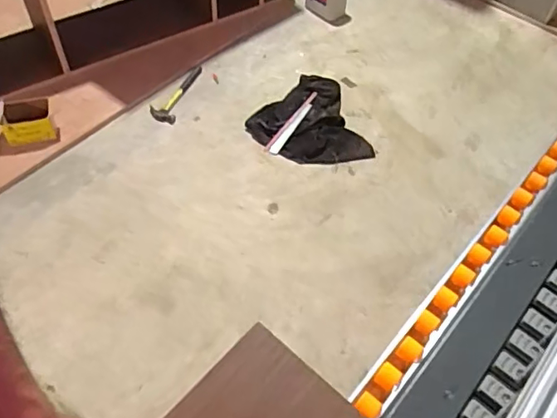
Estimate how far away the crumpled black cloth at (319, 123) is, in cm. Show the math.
Endpoints: (251, 137), (364, 138)
True size: about 39.4 cm
Size in pixels = sqrt((364 - 251)^2 + (138 - 137)^2) = 113 px
Focal length: about 540 px
Depth = focal length * true size / size in pixels = 540 * 39.4 / 113 = 188.3 cm
